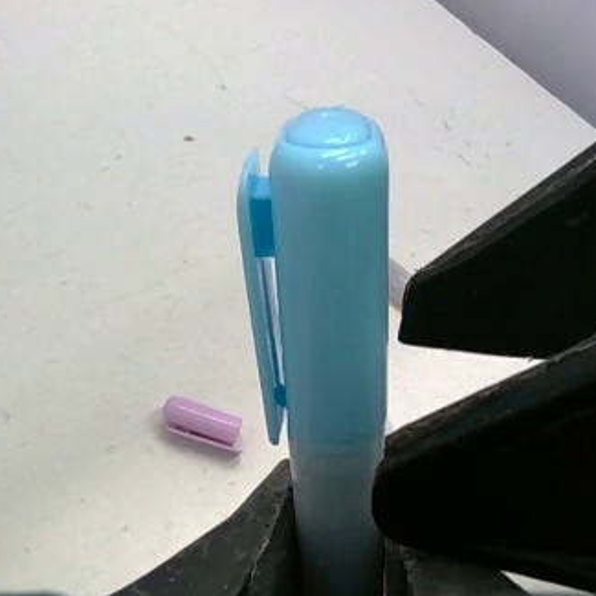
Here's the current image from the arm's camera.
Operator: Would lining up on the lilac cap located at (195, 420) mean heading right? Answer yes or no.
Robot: no
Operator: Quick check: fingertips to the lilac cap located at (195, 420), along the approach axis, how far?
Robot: 14.2 cm
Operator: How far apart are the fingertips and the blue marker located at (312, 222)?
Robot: 7.7 cm
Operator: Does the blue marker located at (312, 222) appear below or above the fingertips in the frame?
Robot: above
